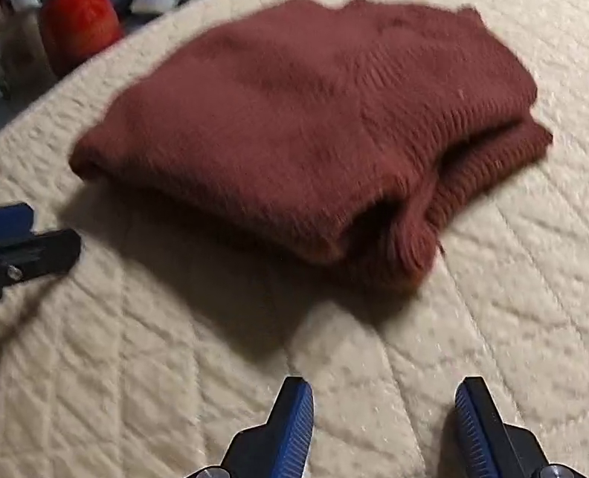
Question: camera to the surface at (192, 439) distance pls
A) 0.183 m B) 0.086 m C) 0.125 m
Answer: C) 0.125 m

Question: For my depth test, please say which of the surface at (163, 76) and the surface at (585, 39) is the farther object.
A) the surface at (163, 76) B) the surface at (585, 39)
Answer: B) the surface at (585, 39)

Question: Guess how far the surface at (117, 137) is from the lens.
A) 0.185 m B) 0.397 m
Answer: A) 0.185 m

Question: Could you work out the distance between the surface at (360, 351) and the surface at (192, 439)?
A) 0.126 m B) 0.058 m
Answer: B) 0.058 m

Question: Checking: how far is the surface at (360, 351) from my camera right now?
A) 0.038 m B) 0.071 m C) 0.253 m D) 0.135 m
Answer: D) 0.135 m

Question: Camera-to-surface at (410, 322) range?
A) 0.138 m B) 0.273 m
Answer: A) 0.138 m

Question: Quick one: depth of the surface at (65, 464)?
A) 0.233 m B) 0.037 m C) 0.126 m D) 0.068 m
Answer: C) 0.126 m

